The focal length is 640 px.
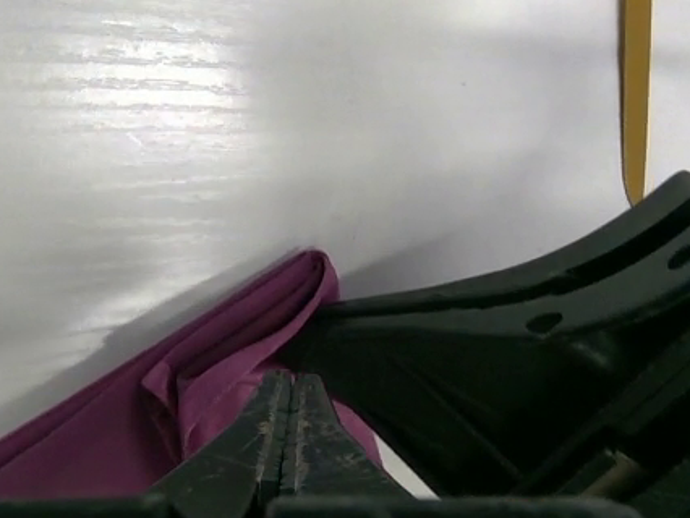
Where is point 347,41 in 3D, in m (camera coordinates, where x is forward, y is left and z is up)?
(0.197, -0.001, 0.065)

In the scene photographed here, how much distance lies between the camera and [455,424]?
18.0 centimetres

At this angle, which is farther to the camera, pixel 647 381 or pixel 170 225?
pixel 170 225

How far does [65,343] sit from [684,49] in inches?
11.54

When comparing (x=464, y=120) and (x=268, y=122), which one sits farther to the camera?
(x=464, y=120)

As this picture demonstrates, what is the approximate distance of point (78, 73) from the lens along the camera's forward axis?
0.15 metres

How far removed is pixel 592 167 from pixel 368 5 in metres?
0.14

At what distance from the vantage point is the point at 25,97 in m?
0.15

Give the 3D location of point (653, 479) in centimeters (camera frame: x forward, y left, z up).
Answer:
(14.5, -7.1, -5.1)

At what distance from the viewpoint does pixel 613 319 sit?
0.465ft

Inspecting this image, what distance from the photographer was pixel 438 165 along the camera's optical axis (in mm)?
230

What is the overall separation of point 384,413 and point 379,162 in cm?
8.2

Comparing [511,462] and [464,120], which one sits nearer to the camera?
[511,462]

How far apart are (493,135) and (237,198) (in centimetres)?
10.8

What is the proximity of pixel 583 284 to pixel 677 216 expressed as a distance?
1.07 inches

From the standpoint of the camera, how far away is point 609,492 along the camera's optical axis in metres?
0.15

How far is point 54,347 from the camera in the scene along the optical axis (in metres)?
0.16

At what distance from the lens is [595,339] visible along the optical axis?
146 millimetres

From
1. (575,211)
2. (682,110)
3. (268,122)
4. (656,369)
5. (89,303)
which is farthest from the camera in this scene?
(682,110)

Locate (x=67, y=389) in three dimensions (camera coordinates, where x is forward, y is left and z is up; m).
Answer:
(0.167, 0.076, -0.036)

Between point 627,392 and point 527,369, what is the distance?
0.02m

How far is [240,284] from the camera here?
19.0 centimetres

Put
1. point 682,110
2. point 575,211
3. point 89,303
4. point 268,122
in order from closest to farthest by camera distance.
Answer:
point 89,303 < point 268,122 < point 575,211 < point 682,110
